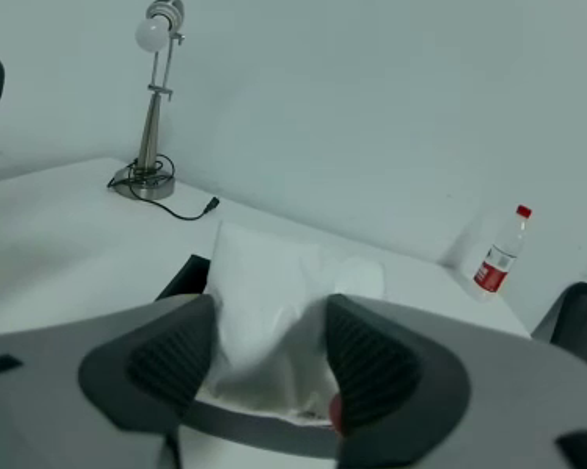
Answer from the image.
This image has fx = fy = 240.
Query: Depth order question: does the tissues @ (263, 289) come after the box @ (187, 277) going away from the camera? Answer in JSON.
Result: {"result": false}
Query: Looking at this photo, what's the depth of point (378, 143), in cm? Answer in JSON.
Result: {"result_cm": 49}
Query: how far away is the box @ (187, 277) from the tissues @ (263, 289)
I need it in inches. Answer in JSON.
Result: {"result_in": 5}
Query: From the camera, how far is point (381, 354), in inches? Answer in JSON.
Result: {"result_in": 3}
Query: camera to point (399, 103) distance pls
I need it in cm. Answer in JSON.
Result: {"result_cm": 45}
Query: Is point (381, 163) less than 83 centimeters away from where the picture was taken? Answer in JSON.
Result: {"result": true}
